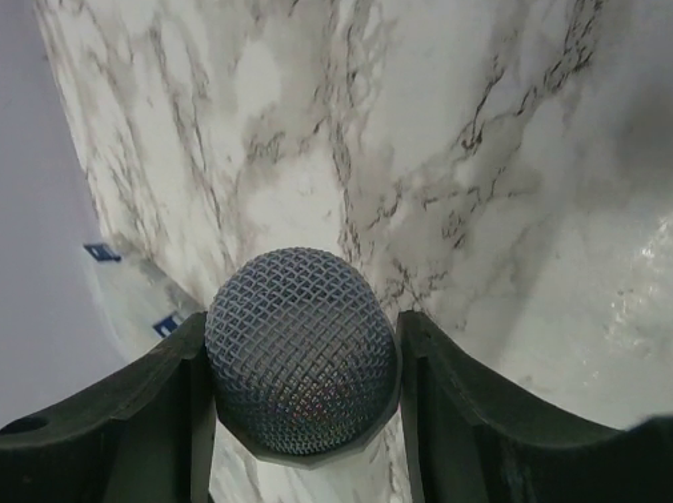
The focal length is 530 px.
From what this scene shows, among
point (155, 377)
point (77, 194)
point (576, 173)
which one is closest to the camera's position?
point (155, 377)

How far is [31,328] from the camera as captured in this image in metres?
0.564

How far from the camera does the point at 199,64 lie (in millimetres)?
280

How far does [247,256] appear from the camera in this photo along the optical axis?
0.335m

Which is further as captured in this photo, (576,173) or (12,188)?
(12,188)

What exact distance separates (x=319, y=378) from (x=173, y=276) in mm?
366

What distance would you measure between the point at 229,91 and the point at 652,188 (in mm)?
201

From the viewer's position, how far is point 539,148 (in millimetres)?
164

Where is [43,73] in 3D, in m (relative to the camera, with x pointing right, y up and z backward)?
(-0.255, 0.155, -0.452)

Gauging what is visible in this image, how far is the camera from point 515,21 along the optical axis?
0.152 metres

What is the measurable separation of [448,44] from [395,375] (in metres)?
0.112

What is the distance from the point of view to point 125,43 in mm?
328

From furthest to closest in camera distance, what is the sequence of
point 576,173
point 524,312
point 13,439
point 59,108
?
point 59,108 > point 524,312 > point 576,173 > point 13,439

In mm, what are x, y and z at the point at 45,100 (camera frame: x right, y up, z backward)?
(-259, 135, -463)

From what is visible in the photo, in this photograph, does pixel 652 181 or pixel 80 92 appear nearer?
pixel 652 181

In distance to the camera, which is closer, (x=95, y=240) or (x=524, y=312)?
(x=524, y=312)

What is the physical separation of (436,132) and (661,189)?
0.075 m

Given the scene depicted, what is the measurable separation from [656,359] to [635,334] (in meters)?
0.010

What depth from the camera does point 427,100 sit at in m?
0.186

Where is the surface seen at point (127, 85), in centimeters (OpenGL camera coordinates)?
(-14.1, 11.2, -35.2)

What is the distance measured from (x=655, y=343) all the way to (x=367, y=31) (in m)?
0.145

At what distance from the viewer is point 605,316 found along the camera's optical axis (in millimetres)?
172

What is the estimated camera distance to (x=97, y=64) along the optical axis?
1.223ft
